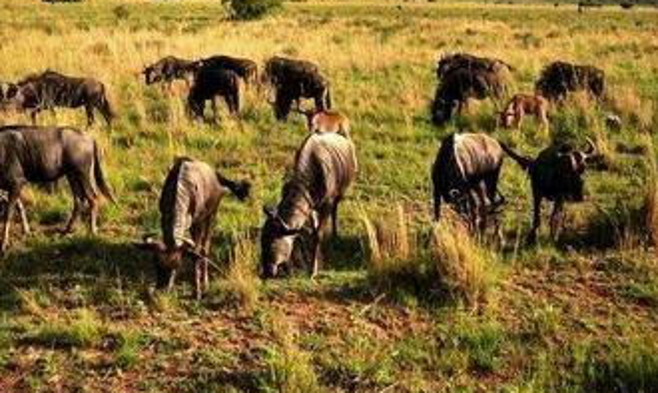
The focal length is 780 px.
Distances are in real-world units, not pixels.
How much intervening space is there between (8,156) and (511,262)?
6304 mm

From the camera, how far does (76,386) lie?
652 cm

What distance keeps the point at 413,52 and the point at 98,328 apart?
22.9 m

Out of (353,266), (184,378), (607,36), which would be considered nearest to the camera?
(184,378)

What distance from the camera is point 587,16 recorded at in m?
59.2

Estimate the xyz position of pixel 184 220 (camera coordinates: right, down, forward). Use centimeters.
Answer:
(-153, 25, 827)

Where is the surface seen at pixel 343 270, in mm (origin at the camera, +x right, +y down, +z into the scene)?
(175, 871, 9355)

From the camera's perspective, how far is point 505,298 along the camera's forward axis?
332 inches

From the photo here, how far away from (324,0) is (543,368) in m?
71.4

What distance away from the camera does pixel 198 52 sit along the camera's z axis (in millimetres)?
25561

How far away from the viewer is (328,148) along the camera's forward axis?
9609 mm

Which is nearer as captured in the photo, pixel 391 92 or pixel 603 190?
pixel 603 190

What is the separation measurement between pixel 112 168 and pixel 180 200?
5.19m

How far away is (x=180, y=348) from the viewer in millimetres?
7175

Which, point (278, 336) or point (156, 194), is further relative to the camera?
point (156, 194)

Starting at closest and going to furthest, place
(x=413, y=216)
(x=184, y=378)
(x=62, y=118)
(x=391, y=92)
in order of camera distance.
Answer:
1. (x=184, y=378)
2. (x=413, y=216)
3. (x=62, y=118)
4. (x=391, y=92)

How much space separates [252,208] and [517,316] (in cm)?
468

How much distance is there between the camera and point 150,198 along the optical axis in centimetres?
1180

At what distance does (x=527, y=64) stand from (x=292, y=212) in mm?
19714

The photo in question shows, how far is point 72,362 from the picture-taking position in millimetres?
6897

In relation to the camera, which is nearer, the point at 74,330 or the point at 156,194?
the point at 74,330

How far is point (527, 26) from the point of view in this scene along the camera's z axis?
152 ft

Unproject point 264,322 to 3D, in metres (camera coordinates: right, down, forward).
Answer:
(-0.63, 1.21, 7.65)
